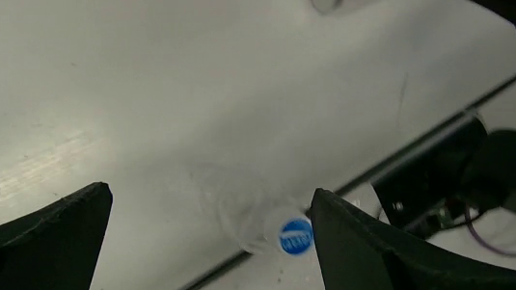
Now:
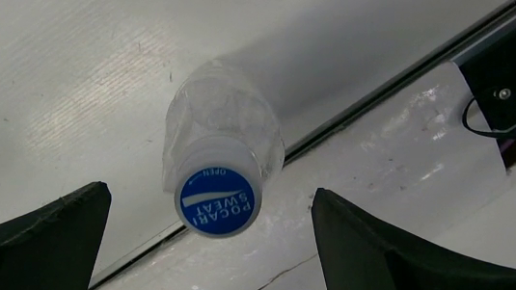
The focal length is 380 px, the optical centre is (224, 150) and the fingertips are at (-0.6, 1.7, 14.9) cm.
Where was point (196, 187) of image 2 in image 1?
[287, 227]
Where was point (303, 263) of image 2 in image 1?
out of view
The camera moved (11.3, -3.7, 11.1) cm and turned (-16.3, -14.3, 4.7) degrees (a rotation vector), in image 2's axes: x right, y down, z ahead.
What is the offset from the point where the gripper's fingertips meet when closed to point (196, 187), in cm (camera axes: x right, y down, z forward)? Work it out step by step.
In image 1: (287, 227)
Lens distortion: small
Without the rotation = (287, 227) rotated by (16.3, 14.3, -4.7) degrees = (392, 109)
Disparity in x = 392 − 196 = 196 px
Pixels from centre = 392 − 224 = 168 px
Depth = (focal length × move right − pixels from centre × move ahead) / disparity = (380 × 11.3 − 168 × 11.1) / 196 = (4294 − 1864.8) / 196 = 2429.2 / 196 = 12.4 cm
Right of the camera = (x − centre x) × depth / focal length = (196 − 224) × 12.4 / 380 = -0.9 cm
Down from the camera = (y − centre y) × depth / focal length = (187 − 150) × 12.4 / 380 = 1.2 cm
Offset = (right, down, depth) − fingertips = (-0.9, 1.2, 12.4) − (-0.6, 1.7, 14.9) = (-0.3, -0.5, -2.5) cm
Between the fingers? no
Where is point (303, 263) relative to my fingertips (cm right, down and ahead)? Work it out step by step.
In image 1: out of view, so can't triangulate
Depth by eye ≈ 36.6 cm
Right of the camera = (x − centre x) × depth / focal length = (303 − 224) × 36.6 / 380 = 7.6 cm
Down from the camera = (y − centre y) × depth / focal length = (263 − 150) × 36.6 / 380 = 10.9 cm
Offset = (right, down, depth) − fingertips = (7.6, 10.9, 36.6) − (-0.6, 1.7, 14.9) = (8.2, 9.2, 21.7) cm
Between the fingers? no
